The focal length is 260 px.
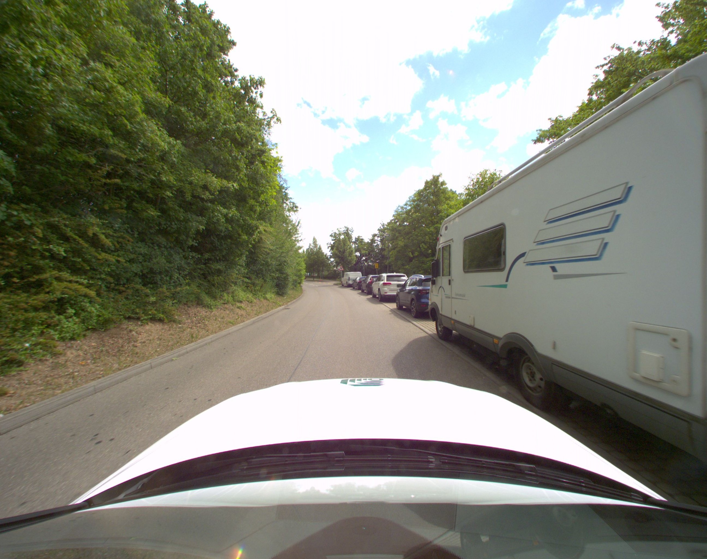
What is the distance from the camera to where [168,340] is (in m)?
5.90

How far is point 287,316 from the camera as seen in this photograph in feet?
37.4

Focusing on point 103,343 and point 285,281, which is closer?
point 103,343

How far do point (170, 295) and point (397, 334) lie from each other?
19.7 feet

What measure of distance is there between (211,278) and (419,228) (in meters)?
21.9

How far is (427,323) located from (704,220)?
284 inches

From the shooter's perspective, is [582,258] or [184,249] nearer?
[582,258]

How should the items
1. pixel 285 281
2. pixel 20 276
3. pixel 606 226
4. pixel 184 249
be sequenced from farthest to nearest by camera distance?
pixel 285 281 > pixel 184 249 > pixel 20 276 > pixel 606 226

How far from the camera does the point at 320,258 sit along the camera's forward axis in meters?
57.7

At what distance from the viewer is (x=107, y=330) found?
5.18 m

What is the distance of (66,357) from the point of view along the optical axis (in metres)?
4.13

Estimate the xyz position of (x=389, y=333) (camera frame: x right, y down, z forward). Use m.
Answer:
(0.87, 1.51, 7.36)

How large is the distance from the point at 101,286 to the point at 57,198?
1.70 meters

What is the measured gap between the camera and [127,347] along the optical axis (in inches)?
200

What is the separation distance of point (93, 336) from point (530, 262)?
7134mm

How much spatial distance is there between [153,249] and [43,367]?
388 centimetres

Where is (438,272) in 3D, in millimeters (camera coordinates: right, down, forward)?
(1889, -127, 6216)

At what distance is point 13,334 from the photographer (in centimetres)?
368

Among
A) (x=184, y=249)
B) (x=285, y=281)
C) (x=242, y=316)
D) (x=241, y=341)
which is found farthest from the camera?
(x=285, y=281)

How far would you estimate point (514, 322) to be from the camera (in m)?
3.17

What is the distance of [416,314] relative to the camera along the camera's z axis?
31.6 ft

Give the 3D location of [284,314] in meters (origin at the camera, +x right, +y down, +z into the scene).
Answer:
(-3.42, 1.66, 12.28)

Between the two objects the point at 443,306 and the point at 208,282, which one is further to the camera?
the point at 208,282
